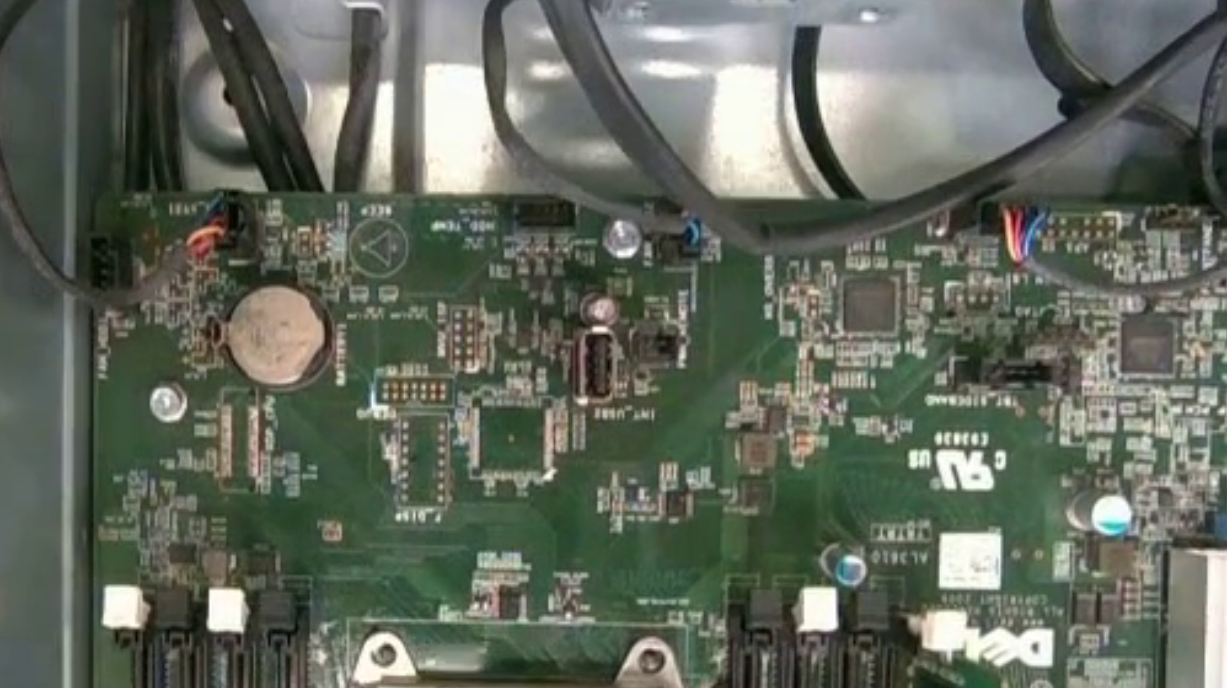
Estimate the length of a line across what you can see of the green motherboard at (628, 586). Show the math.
True size: about 22.5 cm
Edge pixels: (97, 576), (1167, 598)
Size in the image = sqrt((1167 - 97)^2 + (598 - 576)^2) = 1070 px
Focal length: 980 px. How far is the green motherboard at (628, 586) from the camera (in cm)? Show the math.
Distance from the camera = focal length * true size / size in the image = 980 * 22.5 / 1070 = 20.6 cm
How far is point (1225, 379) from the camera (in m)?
0.201
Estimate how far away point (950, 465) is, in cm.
20.2
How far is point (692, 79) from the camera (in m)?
0.214
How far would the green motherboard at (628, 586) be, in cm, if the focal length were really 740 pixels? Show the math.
Distance from the camera = focal length * true size / size in the image = 740 * 22.5 / 1070 = 15.6 cm
